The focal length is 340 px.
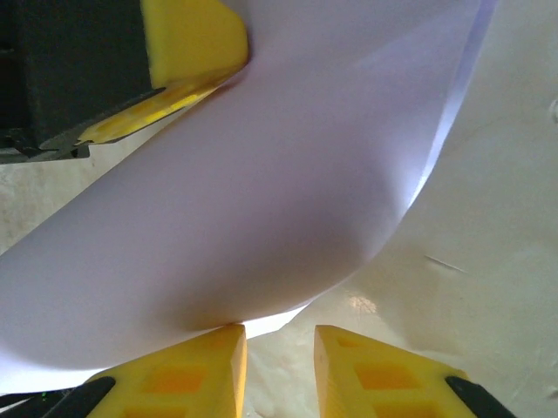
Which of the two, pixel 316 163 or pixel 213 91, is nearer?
pixel 316 163

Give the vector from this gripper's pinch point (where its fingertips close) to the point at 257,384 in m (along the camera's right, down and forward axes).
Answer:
(-0.010, 0.037, 0.050)

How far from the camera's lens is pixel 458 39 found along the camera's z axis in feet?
0.256

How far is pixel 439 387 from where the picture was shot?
60mm

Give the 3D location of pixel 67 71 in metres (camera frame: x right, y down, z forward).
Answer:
(-0.055, -0.037, 0.088)

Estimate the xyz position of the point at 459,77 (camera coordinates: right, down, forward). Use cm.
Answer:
(4.2, -3.1, 7.9)

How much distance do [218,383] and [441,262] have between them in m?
0.062

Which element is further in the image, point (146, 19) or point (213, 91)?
point (213, 91)

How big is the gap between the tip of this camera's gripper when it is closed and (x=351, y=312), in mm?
27

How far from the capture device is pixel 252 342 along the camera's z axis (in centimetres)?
14.1

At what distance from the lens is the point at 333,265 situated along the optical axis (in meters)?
0.103

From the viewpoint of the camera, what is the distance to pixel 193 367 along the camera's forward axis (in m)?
0.070

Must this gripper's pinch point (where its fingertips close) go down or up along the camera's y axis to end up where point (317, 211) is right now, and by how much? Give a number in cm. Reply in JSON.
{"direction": "up", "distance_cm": 3.6}

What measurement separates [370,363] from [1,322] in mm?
96

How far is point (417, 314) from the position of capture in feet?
0.310

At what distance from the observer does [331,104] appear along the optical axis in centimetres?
9.5

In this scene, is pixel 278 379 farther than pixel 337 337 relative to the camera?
Yes

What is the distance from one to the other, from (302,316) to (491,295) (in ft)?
0.200

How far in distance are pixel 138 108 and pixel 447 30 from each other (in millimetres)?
84

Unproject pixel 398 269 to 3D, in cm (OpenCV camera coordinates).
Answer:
(3.4, 1.6, 9.6)

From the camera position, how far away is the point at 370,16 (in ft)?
0.294

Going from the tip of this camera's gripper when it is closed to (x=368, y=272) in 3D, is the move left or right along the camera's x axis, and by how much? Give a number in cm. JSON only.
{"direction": "right", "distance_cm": 2.6}

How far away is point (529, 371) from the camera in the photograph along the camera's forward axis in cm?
7.9

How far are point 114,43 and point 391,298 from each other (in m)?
0.102
